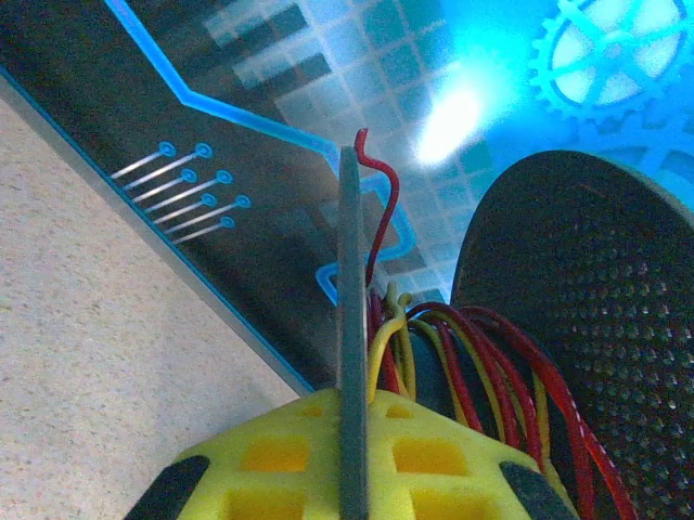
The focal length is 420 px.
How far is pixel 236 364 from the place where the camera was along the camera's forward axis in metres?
0.605

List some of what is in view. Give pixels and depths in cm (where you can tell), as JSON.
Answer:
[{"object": "gear motif", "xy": [618, 53], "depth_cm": 34.1}, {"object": "cables", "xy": [461, 382]}]

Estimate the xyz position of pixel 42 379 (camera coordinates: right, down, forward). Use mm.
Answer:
(-276, 109, 379)

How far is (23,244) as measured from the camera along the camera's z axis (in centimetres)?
39.1

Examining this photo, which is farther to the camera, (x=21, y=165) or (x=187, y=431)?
(x=187, y=431)

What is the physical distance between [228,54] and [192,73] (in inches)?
1.71

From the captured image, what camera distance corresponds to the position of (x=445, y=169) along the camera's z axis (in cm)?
43.7

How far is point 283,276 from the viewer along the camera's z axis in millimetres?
585

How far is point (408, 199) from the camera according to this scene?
469 mm

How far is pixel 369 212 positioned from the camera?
48.9 cm

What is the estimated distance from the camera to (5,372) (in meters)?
0.356

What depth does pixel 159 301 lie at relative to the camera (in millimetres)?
514

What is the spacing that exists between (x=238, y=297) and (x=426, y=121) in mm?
380

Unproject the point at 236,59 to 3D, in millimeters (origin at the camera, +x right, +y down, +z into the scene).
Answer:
(-102, -185, 387)

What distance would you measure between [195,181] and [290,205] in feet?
0.373

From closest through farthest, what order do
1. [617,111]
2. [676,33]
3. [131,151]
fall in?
1. [676,33]
2. [617,111]
3. [131,151]

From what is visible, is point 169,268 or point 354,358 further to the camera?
point 169,268

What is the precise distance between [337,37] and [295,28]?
0.122ft
